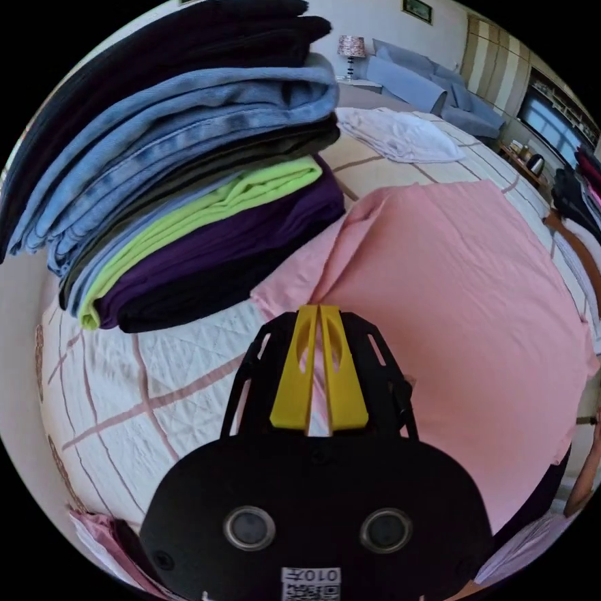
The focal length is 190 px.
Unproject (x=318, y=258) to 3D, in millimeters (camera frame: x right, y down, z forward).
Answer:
(17, -42, 189)

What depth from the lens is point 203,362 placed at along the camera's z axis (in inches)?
7.66

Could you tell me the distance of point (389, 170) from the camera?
286mm

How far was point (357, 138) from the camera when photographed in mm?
332

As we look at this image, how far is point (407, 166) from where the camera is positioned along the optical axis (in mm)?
290

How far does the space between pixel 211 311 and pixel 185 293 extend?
0.037 m

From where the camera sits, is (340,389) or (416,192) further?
(416,192)

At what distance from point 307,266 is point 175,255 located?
5.36 inches

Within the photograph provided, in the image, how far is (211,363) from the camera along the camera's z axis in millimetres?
193

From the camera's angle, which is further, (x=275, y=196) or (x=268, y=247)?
(x=268, y=247)

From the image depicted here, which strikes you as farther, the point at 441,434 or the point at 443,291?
the point at 443,291

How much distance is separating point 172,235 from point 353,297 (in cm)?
19.7

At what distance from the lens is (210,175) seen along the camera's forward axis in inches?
5.42

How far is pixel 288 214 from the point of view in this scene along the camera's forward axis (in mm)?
192

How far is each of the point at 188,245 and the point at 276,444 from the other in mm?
189

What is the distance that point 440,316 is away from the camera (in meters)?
0.178

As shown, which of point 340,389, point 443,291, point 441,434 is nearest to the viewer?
point 340,389

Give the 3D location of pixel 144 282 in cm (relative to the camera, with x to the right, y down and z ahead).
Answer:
(-17.7, -2.2, 17.6)

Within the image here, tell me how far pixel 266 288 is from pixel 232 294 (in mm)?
44

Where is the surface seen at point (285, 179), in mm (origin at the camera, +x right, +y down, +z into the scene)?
(-16, -115, 162)

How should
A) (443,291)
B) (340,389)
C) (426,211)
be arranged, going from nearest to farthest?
(340,389) → (443,291) → (426,211)

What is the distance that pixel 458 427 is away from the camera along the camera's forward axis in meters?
0.129

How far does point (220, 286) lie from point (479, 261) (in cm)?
35.0
